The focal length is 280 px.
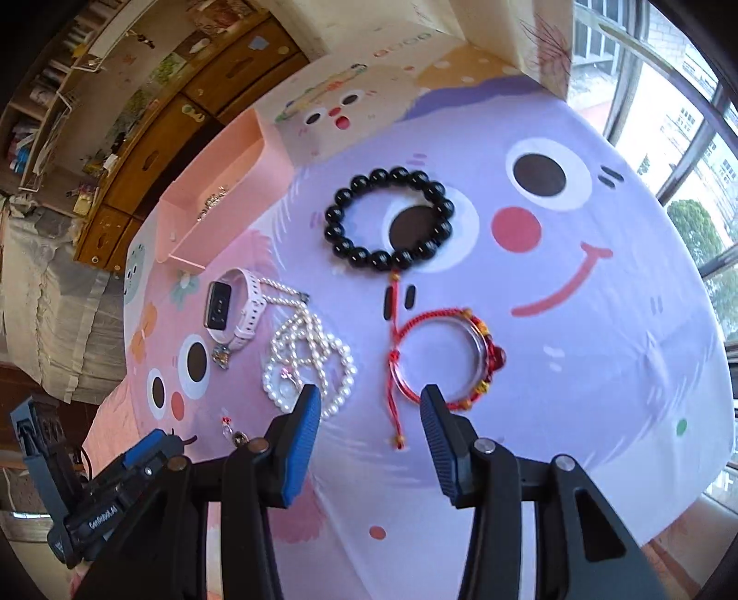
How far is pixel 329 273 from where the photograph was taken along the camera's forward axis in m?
0.203

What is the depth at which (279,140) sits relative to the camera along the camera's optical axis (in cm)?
24.3

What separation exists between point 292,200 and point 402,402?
0.630ft

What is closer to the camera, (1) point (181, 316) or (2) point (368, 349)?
(2) point (368, 349)

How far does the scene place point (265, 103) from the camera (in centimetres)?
29.9

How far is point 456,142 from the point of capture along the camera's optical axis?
7.12 inches

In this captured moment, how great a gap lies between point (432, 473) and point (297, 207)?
9.09 inches

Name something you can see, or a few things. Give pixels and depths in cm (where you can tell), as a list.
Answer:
- pearl necklace [312, 361]
- pink watch [233, 307]: 23.8 cm
- red cord bangle [443, 356]
- black bead bracelet [388, 217]
- window [683, 139]

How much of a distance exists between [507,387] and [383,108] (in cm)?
25.7

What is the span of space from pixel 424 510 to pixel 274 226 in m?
0.254

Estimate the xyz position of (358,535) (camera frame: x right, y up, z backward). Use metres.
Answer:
(-0.008, -0.160, -0.163)

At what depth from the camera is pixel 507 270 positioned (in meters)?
0.156

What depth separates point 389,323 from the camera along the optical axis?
0.180 meters

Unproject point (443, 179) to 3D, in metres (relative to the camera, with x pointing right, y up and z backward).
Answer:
(0.053, 0.100, -0.181)

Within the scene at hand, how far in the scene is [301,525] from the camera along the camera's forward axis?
181 millimetres

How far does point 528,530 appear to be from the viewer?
0.122m

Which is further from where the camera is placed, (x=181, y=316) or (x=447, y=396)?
(x=181, y=316)

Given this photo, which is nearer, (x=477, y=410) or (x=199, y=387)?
(x=477, y=410)
